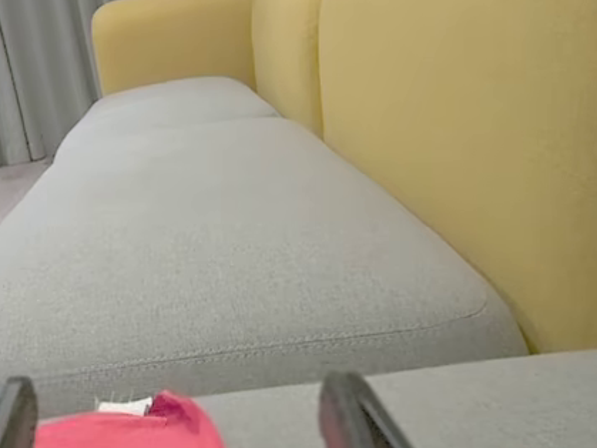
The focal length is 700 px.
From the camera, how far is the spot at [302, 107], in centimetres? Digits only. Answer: 166.3
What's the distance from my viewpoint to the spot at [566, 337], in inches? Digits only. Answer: 23.0
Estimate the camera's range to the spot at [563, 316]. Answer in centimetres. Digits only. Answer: 58.5
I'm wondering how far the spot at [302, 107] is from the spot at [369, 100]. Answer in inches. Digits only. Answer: 21.4
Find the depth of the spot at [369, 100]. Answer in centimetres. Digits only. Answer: 113.2
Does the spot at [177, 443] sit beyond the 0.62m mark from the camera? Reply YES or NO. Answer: NO
